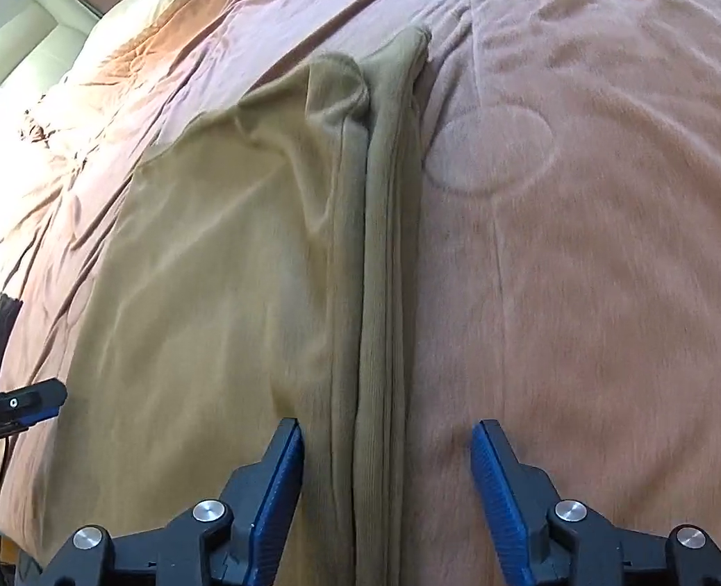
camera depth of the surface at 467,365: 15 cm.
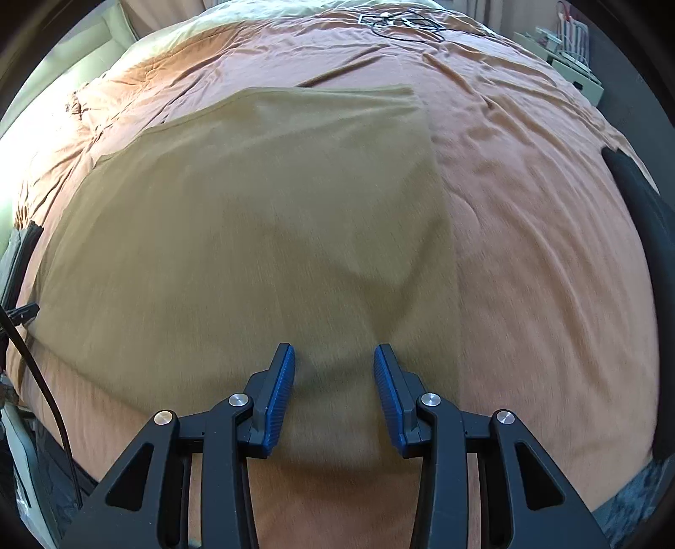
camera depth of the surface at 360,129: 21 cm.
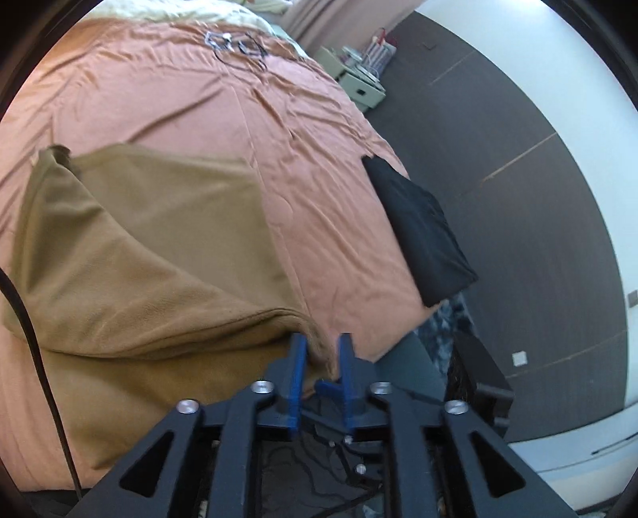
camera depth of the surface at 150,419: 14 cm.
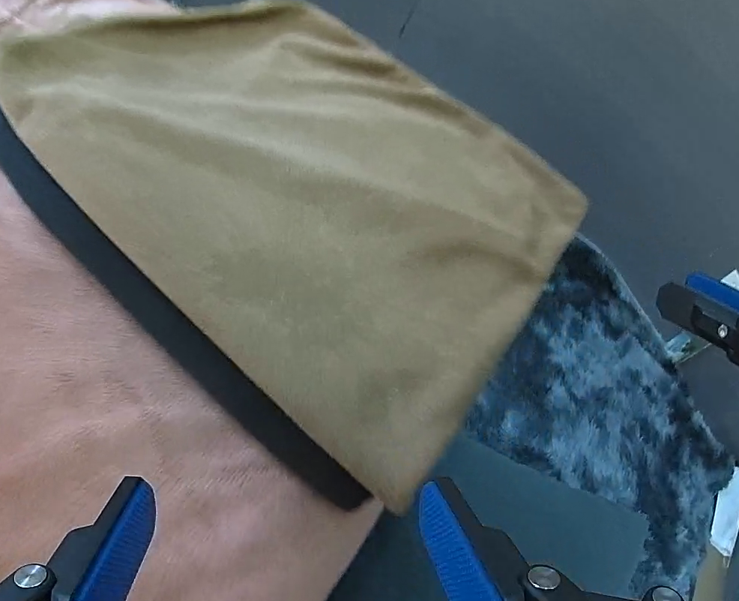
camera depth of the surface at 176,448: 16 cm.
